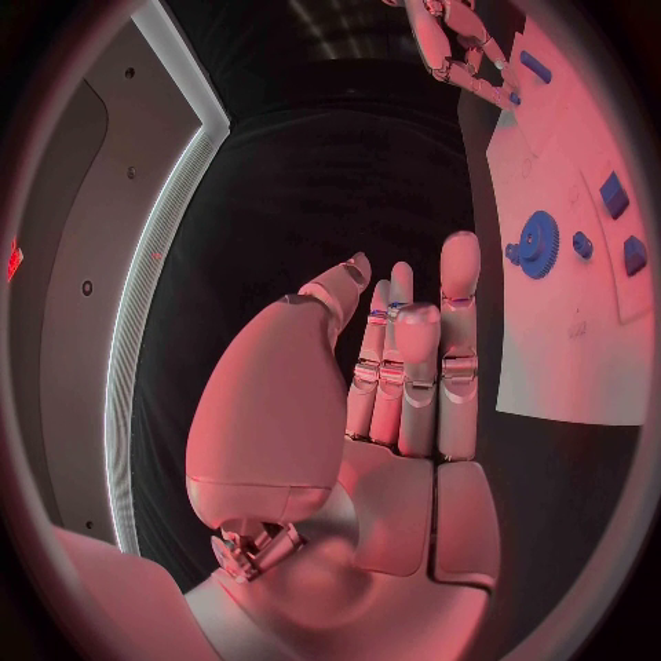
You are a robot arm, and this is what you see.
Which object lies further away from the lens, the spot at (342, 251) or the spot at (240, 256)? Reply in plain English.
Seen from the camera, of the spot at (342, 251) and the spot at (240, 256) the further one is the spot at (240, 256).

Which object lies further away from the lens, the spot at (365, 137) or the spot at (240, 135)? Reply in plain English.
Seen from the camera, of the spot at (365, 137) and the spot at (240, 135) the further one is the spot at (240, 135).

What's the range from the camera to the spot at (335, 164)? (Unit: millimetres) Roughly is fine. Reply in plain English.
The z-distance from the camera to the spot at (335, 164) is 775 millimeters.

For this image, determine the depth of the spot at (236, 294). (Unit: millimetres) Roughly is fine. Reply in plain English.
The depth of the spot at (236, 294) is 793 millimeters.

